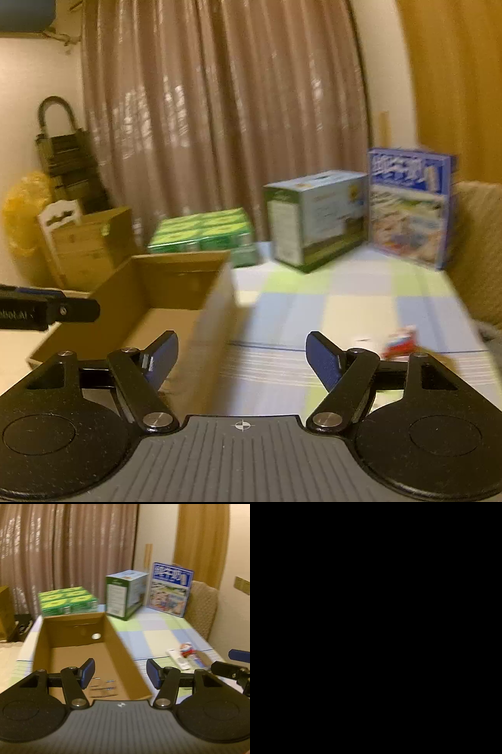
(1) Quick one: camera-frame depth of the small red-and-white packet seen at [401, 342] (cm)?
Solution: 37 centimetres.
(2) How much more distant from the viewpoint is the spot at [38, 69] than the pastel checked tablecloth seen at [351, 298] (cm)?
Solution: 72 centimetres.
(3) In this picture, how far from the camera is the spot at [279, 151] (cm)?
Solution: 157 centimetres.
